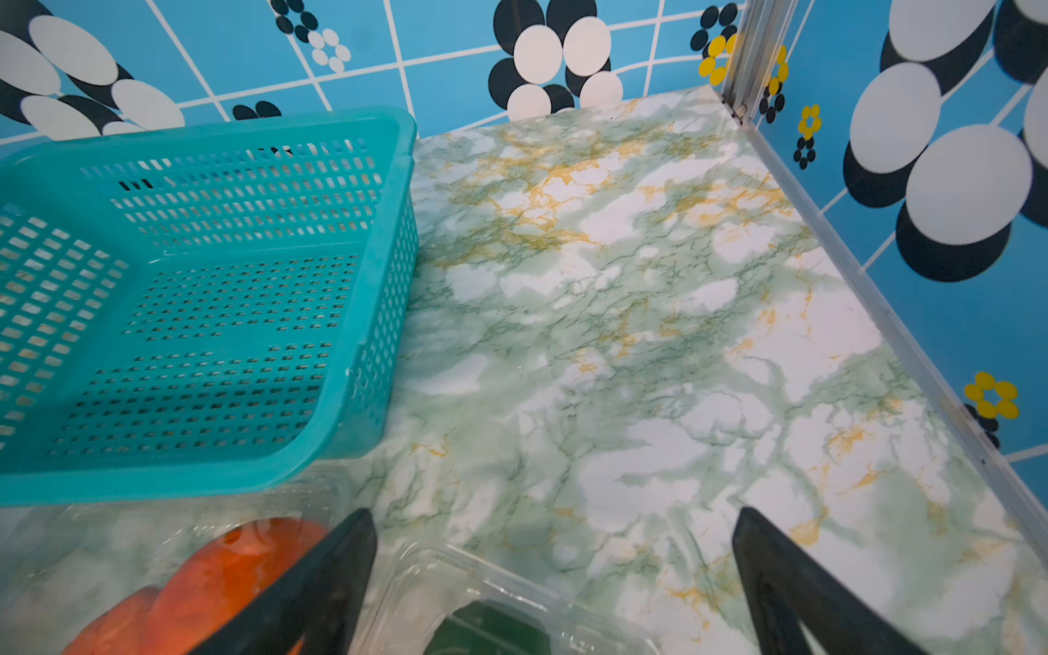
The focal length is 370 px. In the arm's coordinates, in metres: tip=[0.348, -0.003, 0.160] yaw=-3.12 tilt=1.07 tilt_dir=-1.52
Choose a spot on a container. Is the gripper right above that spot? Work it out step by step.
Container: at (438, 578)
Spot straight below the gripper: (558, 564)
Offset right in the image ≈ -0.072 m
Offset up in the image ≈ -0.008 m
Image right, in the arm's axes = (cos(yaw), sin(yaw)) = (cos(-3.12), sin(-3.12)) = (-1.000, -0.022)
Image up, in the arm's axes = (-sin(yaw), cos(yaw)) = (0.022, -1.000)
Move = offset right * image right + offset up * image up = -0.072 * (-1.000, -0.022) + (-0.008) * (0.022, -1.000) = (0.072, 0.010) m
Target = tip + move = (0.348, -0.003) + (0.072, 0.010) = (0.420, 0.007) m
Length of the move = sqrt(0.072^2 + 0.010^2) = 0.073 m
Lined up (within 0.02 m)? 0.073 >= 0.02, so no
